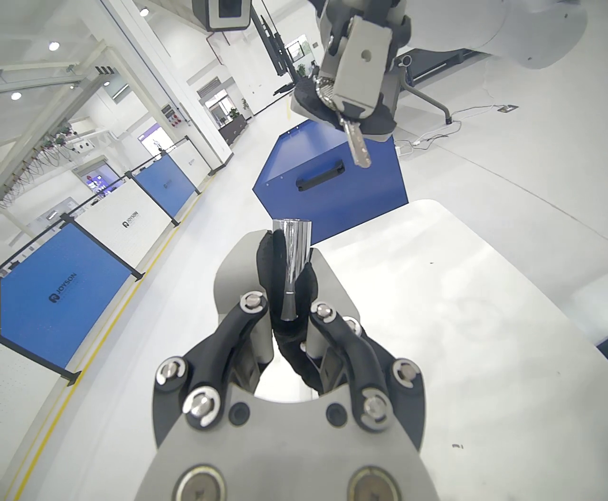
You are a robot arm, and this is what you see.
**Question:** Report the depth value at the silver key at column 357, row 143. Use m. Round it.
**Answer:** 0.10 metres

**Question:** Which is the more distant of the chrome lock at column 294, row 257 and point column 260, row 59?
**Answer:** point column 260, row 59

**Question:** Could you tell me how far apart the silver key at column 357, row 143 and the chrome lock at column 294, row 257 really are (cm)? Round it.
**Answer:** 6 centimetres

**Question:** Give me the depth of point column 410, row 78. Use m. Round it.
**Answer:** 3.20 metres

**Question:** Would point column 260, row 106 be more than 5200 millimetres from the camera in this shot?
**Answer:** yep

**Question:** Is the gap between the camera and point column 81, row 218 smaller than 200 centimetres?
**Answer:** nope

